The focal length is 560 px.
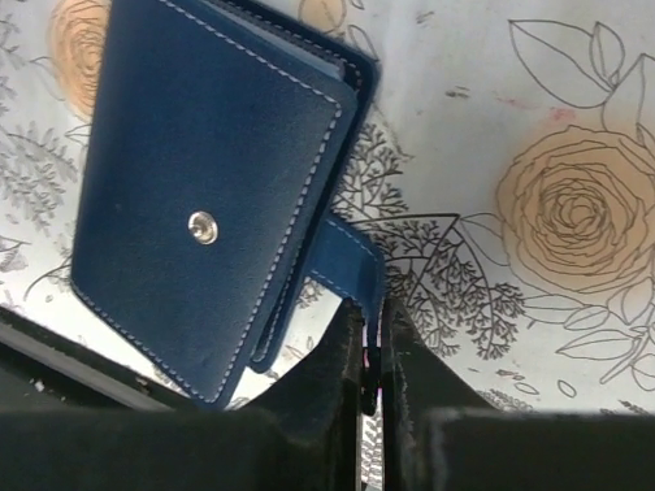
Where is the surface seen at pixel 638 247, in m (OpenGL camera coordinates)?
(0.068, 0.000, -0.118)

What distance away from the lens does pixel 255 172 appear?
135 mm

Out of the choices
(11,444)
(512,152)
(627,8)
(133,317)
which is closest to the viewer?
(11,444)

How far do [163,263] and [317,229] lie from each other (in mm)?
49

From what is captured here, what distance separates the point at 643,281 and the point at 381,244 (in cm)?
6.4

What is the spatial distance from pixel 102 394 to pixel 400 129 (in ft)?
0.586

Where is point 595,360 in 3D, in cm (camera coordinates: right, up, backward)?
(6.5, -2.8, -13.1)

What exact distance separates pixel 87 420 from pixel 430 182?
0.368 ft

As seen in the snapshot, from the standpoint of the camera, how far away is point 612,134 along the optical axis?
0.370 feet

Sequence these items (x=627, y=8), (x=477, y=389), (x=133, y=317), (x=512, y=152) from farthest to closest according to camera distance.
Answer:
(x=133, y=317) > (x=477, y=389) > (x=512, y=152) > (x=627, y=8)

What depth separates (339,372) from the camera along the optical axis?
9.4 cm

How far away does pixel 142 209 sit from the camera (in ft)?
0.520

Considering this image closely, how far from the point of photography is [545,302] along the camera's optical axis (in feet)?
0.435

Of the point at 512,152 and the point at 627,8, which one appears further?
the point at 512,152

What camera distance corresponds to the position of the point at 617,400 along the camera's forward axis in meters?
0.132

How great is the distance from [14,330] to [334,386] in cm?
21.8

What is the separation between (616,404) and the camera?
13.2 cm

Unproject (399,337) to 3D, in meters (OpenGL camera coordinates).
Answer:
(0.015, -0.018, -0.112)

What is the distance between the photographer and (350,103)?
0.392 ft

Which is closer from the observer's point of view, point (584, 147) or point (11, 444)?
point (11, 444)

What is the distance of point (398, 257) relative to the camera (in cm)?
14.8

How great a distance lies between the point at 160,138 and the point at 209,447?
0.126m

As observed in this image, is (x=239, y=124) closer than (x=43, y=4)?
Yes
